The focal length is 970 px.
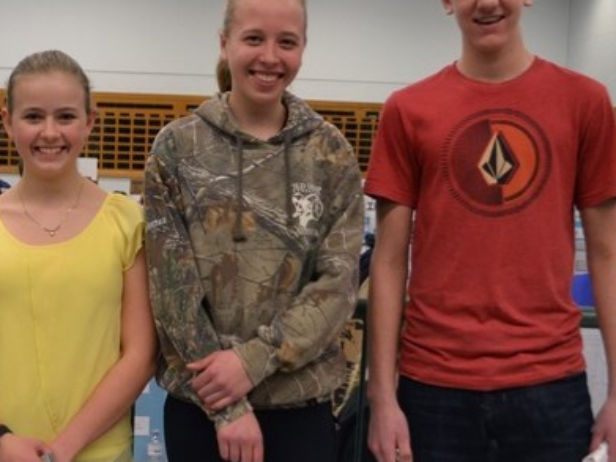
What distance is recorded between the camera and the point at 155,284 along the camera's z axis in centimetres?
168

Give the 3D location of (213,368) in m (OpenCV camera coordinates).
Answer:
(-0.16, 0.23, 1.61)

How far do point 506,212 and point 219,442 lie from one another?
0.64m

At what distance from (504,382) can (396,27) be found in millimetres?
13657

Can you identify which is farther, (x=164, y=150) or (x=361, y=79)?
(x=361, y=79)

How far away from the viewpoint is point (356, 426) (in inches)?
91.1

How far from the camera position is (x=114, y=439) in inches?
68.2

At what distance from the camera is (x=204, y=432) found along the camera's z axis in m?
1.70

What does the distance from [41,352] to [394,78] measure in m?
13.6

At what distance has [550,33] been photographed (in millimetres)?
15598

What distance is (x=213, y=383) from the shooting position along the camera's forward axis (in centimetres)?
161

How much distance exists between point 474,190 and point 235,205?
16.7 inches

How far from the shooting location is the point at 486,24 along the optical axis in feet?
5.83

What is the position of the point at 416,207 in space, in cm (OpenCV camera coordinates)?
(20, -4, 181)

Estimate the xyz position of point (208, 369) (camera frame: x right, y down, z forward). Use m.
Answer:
(-0.17, 0.23, 1.61)

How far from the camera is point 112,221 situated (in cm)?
174

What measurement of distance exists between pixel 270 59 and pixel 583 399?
827 millimetres

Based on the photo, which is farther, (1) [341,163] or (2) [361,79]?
(2) [361,79]

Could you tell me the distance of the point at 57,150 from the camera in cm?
171

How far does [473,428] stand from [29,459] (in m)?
0.78

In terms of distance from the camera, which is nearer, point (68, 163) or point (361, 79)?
point (68, 163)
